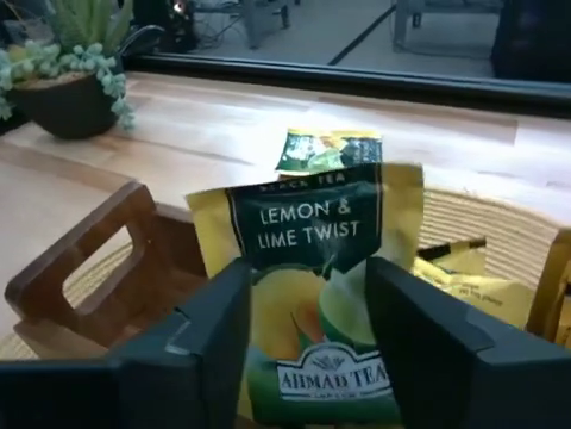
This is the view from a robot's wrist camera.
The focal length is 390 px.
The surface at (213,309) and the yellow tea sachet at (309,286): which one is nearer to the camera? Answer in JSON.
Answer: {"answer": "surface at (213,309)"}
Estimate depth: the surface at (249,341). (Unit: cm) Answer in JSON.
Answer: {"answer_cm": 10.2}
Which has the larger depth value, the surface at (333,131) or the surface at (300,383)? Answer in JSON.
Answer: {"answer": "surface at (333,131)"}
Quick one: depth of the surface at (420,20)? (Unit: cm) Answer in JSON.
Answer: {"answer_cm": 297.0}
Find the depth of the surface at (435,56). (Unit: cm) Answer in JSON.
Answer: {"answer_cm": 261.3}
